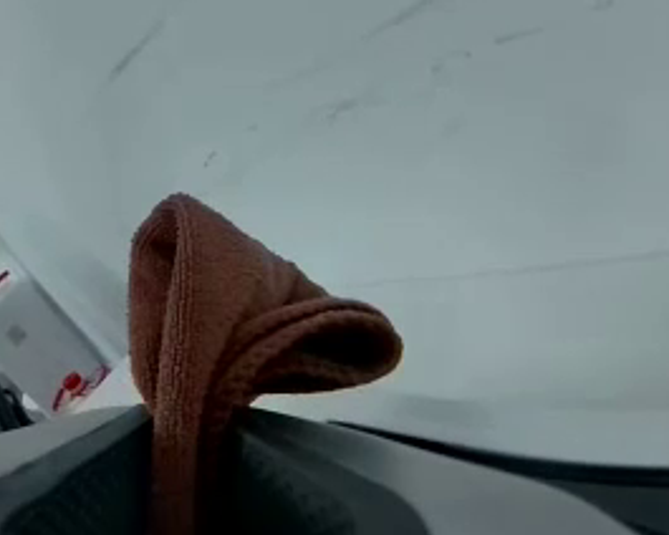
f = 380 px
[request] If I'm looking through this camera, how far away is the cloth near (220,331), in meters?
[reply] Somewhere near 0.093 meters.
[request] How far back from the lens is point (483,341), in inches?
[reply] The camera is 12.0 inches from point (483,341).
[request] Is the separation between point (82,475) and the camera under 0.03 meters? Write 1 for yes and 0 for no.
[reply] 0
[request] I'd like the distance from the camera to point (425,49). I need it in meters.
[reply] Close to 0.231 meters.
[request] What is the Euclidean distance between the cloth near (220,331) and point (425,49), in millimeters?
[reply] About 225 millimeters apart.
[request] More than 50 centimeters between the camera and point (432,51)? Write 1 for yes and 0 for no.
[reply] 0
